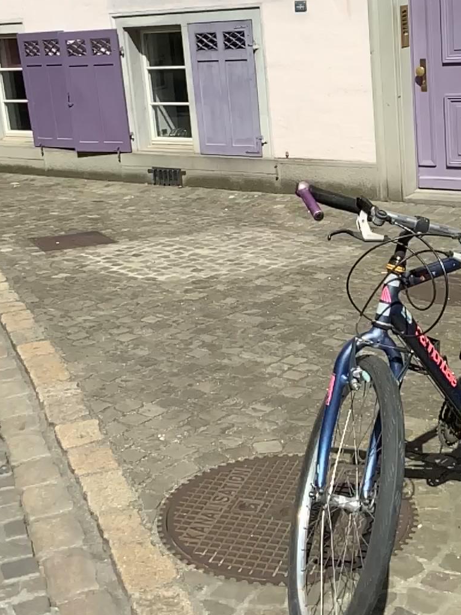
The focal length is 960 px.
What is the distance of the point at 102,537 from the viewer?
276 centimetres

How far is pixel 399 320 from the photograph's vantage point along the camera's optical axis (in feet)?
7.18

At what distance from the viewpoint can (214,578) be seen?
2473mm

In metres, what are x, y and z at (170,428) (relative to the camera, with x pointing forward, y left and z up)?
(3.39, 0.21, -0.42)

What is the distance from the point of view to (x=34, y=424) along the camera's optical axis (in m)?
3.60

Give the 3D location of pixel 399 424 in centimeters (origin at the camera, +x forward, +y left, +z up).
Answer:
(224, -39, -27)

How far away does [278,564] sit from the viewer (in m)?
2.47

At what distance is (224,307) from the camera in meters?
4.64

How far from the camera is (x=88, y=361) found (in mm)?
4102

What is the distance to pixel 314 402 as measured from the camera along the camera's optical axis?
3545 millimetres

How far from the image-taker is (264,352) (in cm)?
404
